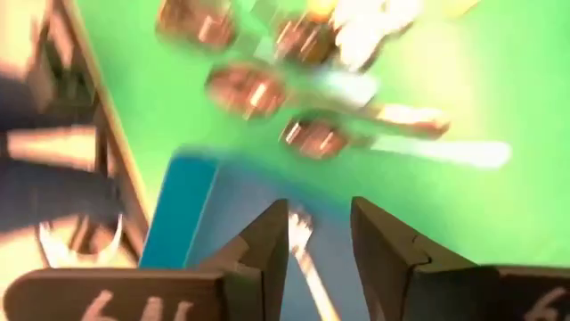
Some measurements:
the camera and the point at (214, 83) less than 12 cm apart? no
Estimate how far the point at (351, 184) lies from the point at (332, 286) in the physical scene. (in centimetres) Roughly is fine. 10
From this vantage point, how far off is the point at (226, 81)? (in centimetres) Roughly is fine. 27
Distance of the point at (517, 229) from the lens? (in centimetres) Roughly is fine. 22
